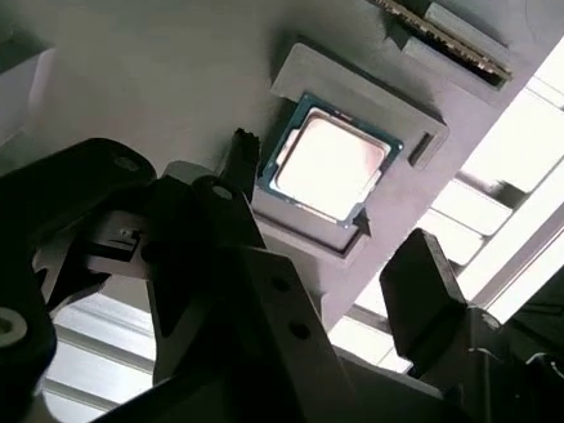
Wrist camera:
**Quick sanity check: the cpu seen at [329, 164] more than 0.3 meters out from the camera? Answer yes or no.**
No.

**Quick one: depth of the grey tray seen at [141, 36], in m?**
Roughly 0.17 meters from the viewpoint.

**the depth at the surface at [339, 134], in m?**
Depth: 0.17 meters.

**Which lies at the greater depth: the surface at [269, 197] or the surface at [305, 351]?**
The surface at [269, 197] is more distant.

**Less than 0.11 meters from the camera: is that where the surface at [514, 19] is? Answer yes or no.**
No.

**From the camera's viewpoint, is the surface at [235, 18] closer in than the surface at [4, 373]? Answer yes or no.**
No.

